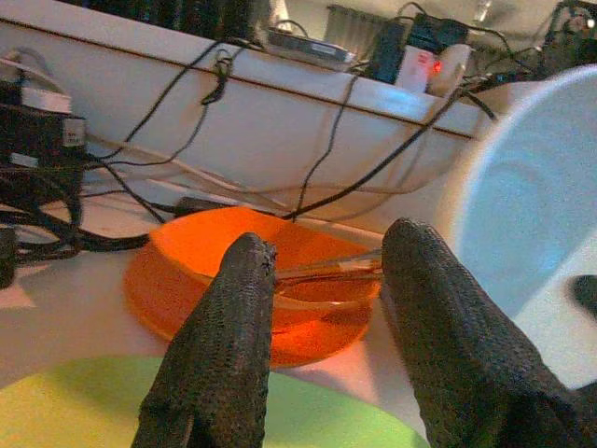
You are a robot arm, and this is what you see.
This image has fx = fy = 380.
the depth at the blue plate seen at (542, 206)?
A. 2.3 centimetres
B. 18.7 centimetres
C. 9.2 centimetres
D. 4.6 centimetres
B.

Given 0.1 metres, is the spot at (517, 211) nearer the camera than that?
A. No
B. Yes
A.

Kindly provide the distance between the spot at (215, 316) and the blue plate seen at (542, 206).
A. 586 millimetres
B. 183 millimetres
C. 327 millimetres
B.

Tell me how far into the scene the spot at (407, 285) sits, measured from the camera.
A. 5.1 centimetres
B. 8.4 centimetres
B.

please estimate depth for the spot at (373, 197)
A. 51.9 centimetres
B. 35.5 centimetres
A.

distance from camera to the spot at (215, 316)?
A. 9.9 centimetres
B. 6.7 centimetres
B.

